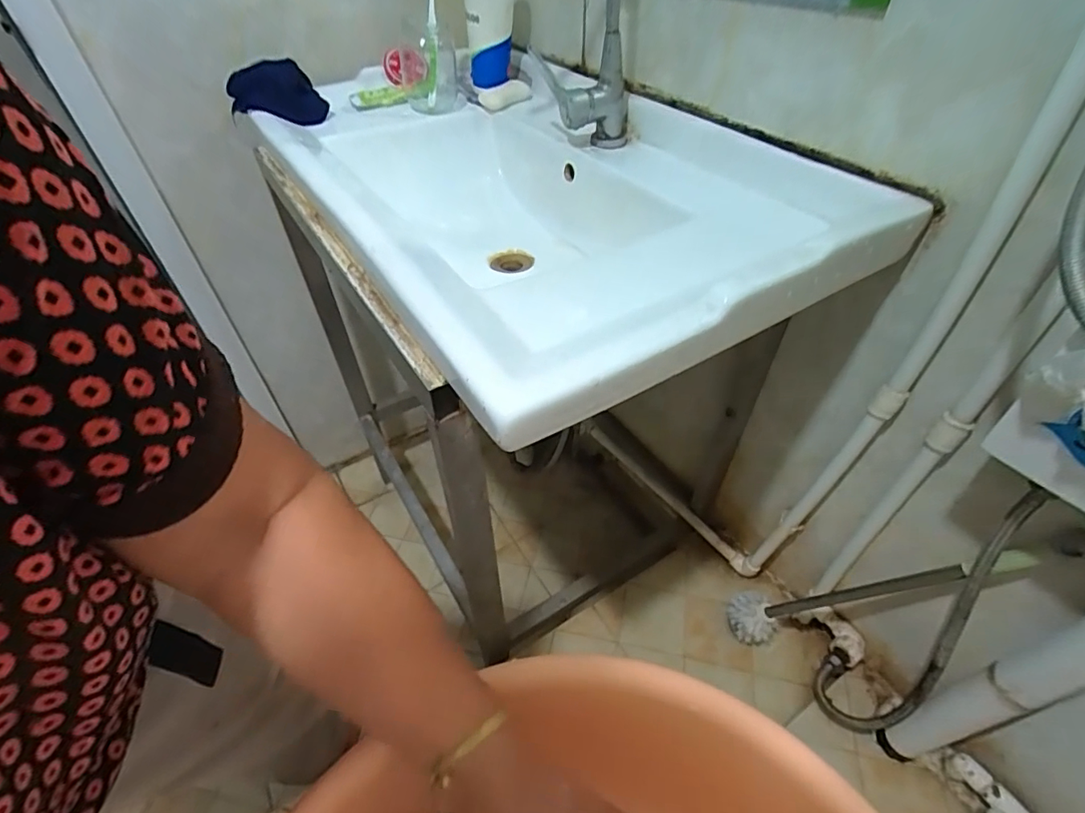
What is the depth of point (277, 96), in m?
0.666
